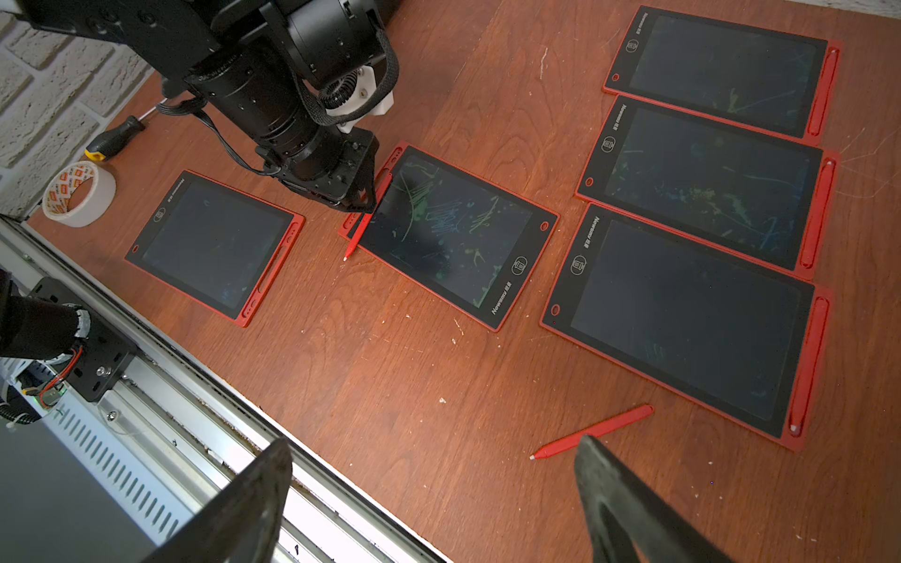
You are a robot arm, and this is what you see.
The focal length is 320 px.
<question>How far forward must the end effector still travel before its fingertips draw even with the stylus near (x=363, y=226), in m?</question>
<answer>0.296</answer>
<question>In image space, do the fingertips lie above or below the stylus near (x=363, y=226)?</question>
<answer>Below.</answer>
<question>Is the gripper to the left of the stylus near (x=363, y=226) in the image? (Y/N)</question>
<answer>N.</answer>
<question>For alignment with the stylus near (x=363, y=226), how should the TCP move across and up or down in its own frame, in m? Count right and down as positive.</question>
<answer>-0.092, 0.027</answer>
